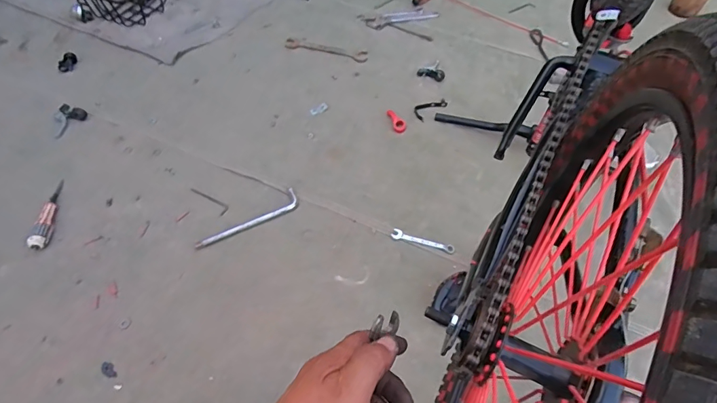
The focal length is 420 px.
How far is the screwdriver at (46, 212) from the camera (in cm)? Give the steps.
Opposite edges: (63, 180), (29, 248)
Actual size across the line of sight ≈ 16.5 cm
Size in pixels = √((63 - 29)² + (248 - 180)²) = 76 px
Distance from the camera = focal length · actual size / size in pixels = 420 · 16.5 / 76 = 91.2 cm
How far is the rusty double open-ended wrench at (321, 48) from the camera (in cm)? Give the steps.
Opposite edges: (284, 43), (368, 58)
Actual size across the line of sight ≈ 26.8 cm
Size in pixels = √((368 - 284)² + (58 - 43)²) = 85 px
Distance from the camera = focal length · actual size / size in pixels = 420 · 26.8 / 85 = 132.4 cm
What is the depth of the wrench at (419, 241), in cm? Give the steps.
Opposite edges: (391, 232), (454, 252)
Actual size across the line of sight ≈ 15.0 cm
Size in pixels = √((454 - 391)² + (252 - 232)²) = 66 px
Distance from the camera = focal length · actual size / size in pixels = 420 · 15.0 / 66 = 95.5 cm
